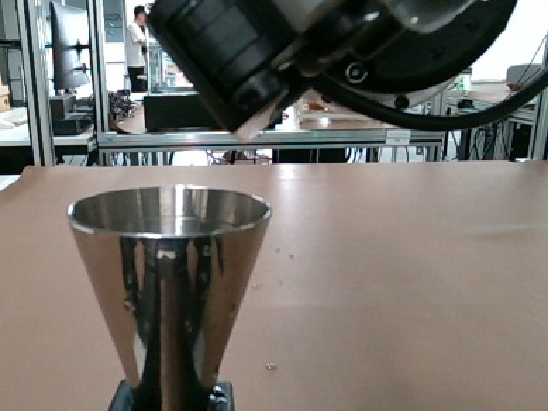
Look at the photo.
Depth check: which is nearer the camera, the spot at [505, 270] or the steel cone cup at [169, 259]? The steel cone cup at [169, 259]
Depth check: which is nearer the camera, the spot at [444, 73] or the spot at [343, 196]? The spot at [444, 73]
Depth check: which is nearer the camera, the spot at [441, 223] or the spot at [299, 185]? The spot at [441, 223]
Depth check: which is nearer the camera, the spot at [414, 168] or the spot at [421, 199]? The spot at [421, 199]
